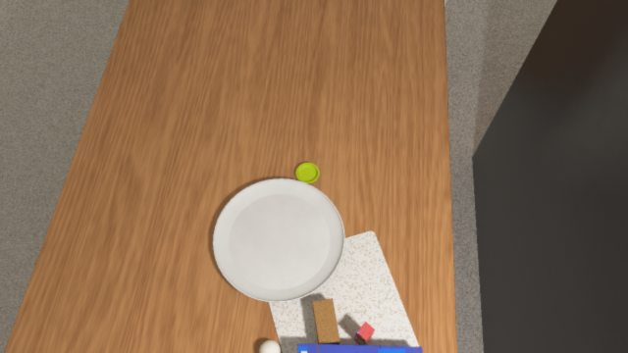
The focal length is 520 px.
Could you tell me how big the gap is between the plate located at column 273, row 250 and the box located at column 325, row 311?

2 centimetres.

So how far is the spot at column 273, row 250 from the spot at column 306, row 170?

21 centimetres.

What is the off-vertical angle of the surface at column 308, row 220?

90°.

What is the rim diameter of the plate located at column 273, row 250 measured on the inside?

28 centimetres.

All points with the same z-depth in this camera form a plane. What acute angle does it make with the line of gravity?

62°.

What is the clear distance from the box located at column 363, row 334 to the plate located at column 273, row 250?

11 centimetres.

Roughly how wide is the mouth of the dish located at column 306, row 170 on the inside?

5 centimetres.

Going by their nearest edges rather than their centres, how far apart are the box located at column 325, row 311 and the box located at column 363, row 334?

3 centimetres.

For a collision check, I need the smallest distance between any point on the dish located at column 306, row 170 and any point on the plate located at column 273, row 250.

1 centimetre.

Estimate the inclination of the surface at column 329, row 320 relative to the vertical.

90°.

